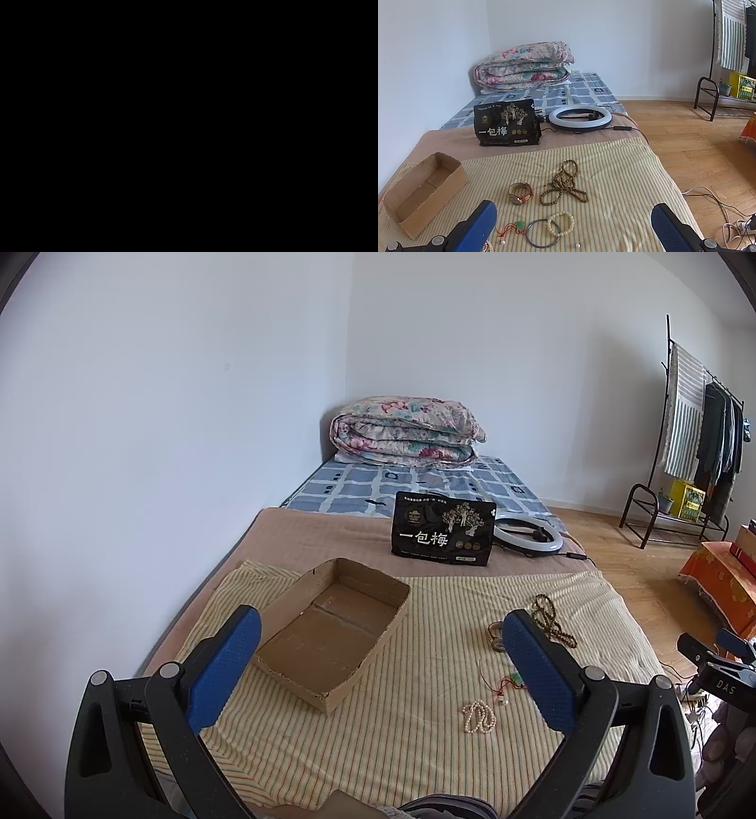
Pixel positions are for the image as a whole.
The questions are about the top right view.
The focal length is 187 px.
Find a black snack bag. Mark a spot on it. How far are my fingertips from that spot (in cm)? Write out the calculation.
Where the fingertips would meet: pixel (573, 198), depth ≈ 12.9 cm
Black snack bag: pixel (507, 126), depth ≈ 60.9 cm
Ahead = object depth - fingertip depth = 60.9 - 12.9 = 48.0 cm
Right of the fingertips ≈ -22.1 cm
Down from the fingertips ≈ -10.8 cm
Total distance = √(ahead² + right² + down²) = √(48.0² + (-22.1)² + (-10.8)²) = 53.9 cm
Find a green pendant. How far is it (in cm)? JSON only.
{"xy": [511, 228], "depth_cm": 35.4}
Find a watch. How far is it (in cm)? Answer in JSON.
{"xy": [521, 194], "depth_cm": 43.2}
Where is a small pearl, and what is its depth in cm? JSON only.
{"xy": [577, 246], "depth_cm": 31.5}
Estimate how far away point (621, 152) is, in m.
0.55
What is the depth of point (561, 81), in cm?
133.2
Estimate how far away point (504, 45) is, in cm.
152.1
